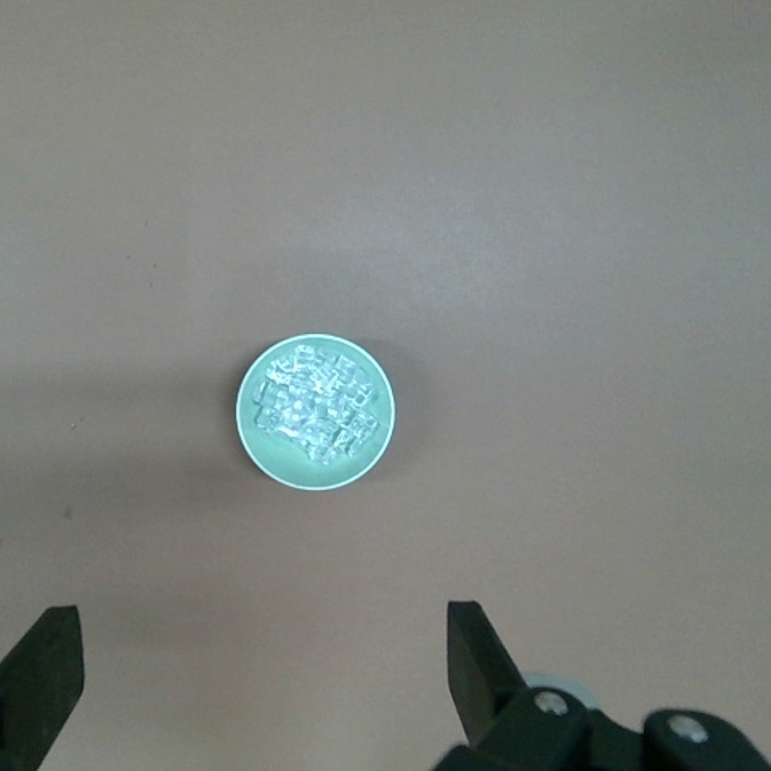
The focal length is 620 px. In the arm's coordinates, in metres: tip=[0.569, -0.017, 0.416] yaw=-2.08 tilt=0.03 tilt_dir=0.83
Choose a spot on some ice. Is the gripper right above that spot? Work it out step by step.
Ice: pixel (317, 410)
Where the gripper would land: (303, 406)
Gap right in the picture ≈ 0.011 m
Gap up in the picture ≈ -0.004 m
Picture right, in the arm's axes = (cos(yaw), sin(yaw)) = (cos(-2.08), sin(-2.08)) = (-0.487, -0.873)
Picture up, in the arm's axes = (-sin(yaw), cos(yaw)) = (0.873, -0.487)
Move = gap right × picture right + gap up × picture up = 0.011 × (-0.487, -0.873) + (-0.004) × (0.873, -0.487) = (-0.009, -0.008) m
Target = tip + move = (0.569, -0.017) + (-0.009, -0.008) = (0.560, -0.025) m
Distance to move = √((-0.009)² + (-0.008)²) = 0.012 m
Lined up (within 0.02 m)? 0.012 < 0.02, so yes
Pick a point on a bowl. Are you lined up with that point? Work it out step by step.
Bowl: pixel (249, 439)
Where the gripper would land: (303, 406)
Gap right in the picture ≈ -0.048 m
Gap up in the picture ≈ -0.025 m
Picture right, in the arm's axes = (cos(yaw), sin(yaw)) = (cos(-2.08), sin(-2.08)) = (-0.487, -0.873)
Picture up, in the arm's axes = (-sin(yaw), cos(yaw)) = (0.873, -0.487)
Move = gap right × picture right + gap up × picture up = -0.048 × (-0.487, -0.873) + (-0.025) × (0.873, -0.487) = (0.002, 0.054) m
Target = tip + move = (0.569, -0.017) + (0.002, 0.054) = (0.571, 0.037) m
Distance to move = √(0.002² + 0.054²) = 0.054 m
Lined up (within 0.02 m)? 0.054 ≥ 0.02, so no
